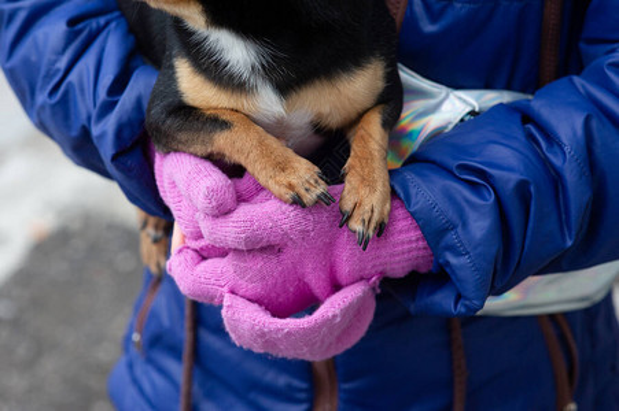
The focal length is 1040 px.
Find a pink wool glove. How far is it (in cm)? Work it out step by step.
Position in the image: (282, 263)
Opposite edges: (164, 197), (422, 271)
Span in pixels = √((422 - 164)² + (271 - 197)²) = 268 px
Real span ≈ 17.1 cm
Distance = focal length × real span / span in pixels = 1040 × 17.1 / 268 = 66.4 cm
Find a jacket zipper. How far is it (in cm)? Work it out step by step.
Position in the image: (144, 313)
Opposite edges: (135, 347), (158, 276)
Span in pixels = √((158 - 135)² + (347 - 276)²) = 75 px
Real span ≈ 6.1 cm
Distance = focal length × real span / span in pixels = 1040 × 6.1 / 75 = 84.6 cm
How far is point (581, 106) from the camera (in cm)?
65.0
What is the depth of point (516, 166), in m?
0.641
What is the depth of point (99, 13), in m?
0.780
